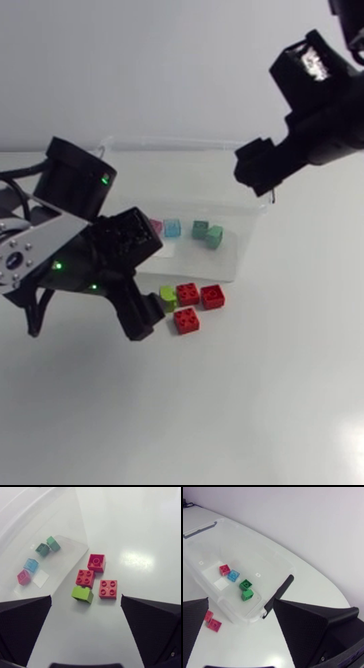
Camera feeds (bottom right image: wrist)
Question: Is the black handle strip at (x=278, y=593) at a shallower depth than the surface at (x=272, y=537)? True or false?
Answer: true

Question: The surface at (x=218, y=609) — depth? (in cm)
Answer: Depth: 31.4 cm.

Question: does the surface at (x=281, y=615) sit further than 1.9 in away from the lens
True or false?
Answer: true

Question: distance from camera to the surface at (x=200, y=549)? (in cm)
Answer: Somewhere near 30.4 cm.

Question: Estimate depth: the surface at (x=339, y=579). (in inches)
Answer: Estimated at 24.0 in.

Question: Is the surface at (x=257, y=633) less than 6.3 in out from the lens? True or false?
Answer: false

